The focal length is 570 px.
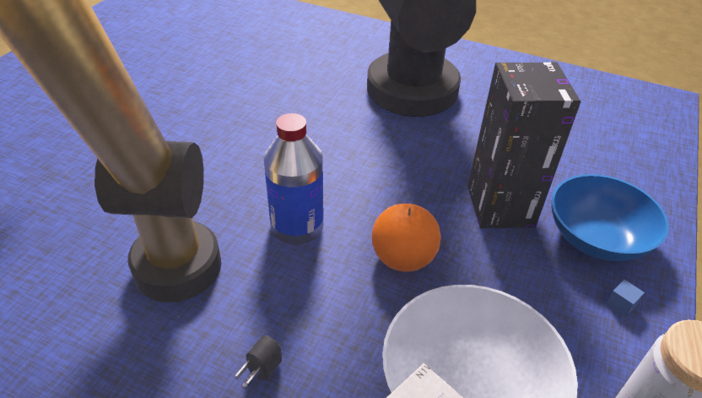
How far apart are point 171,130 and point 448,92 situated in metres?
0.400

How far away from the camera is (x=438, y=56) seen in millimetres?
815

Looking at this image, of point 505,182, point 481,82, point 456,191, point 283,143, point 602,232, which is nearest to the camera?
point 283,143

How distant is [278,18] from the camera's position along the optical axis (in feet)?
3.477

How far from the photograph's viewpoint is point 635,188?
26.54 inches

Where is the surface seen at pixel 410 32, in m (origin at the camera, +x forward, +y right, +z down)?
(0.752, 0.078, -0.219)

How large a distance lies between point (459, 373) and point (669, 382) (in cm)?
17.8

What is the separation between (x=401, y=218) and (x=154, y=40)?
24.80 inches

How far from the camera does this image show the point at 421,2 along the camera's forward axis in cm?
72.6

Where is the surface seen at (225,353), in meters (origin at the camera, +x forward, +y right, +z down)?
(0.550, -0.121, 0.149)

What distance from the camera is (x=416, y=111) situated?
0.831 meters

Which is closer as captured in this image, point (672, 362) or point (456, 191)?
point (672, 362)

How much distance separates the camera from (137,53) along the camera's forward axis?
3.129 feet

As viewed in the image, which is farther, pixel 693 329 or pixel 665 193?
pixel 665 193

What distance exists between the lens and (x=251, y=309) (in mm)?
587

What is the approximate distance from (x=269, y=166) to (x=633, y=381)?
15.14 inches

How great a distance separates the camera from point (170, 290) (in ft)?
1.880

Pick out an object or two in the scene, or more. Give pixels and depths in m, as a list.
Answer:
- bottle (294, 182): 0.589 m
- box (521, 143): 0.592 m
- cube (624, 297): 0.582 m
- bowl (608, 217): 0.690 m
